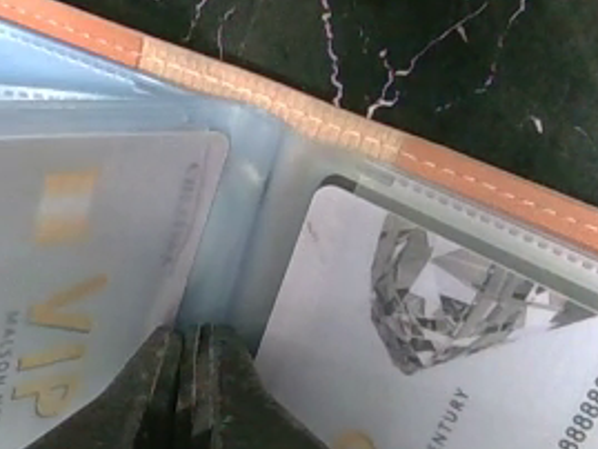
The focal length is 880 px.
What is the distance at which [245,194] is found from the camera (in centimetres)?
13.6

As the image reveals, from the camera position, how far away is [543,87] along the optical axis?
0.124 meters

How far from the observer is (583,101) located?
12.4cm

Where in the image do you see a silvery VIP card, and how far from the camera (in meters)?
(21, 278), 0.126 meters

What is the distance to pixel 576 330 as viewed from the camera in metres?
0.124

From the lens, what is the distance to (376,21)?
12.9cm

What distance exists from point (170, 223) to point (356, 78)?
36mm

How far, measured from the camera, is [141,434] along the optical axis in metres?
0.091

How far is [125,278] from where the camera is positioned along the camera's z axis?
0.138 m

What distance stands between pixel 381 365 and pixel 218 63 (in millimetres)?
53

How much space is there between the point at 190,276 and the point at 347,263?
2.7 centimetres

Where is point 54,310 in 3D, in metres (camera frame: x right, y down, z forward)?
(-0.038, 0.013, 0.133)

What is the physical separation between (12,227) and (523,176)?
0.073 meters

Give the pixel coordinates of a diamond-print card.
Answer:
(476, 345)

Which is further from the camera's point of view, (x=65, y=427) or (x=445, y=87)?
(x=445, y=87)

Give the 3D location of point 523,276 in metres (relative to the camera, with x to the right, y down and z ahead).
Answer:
(0.031, 0.007, 0.125)

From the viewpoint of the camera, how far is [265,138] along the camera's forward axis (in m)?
0.134

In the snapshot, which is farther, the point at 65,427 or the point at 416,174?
the point at 416,174
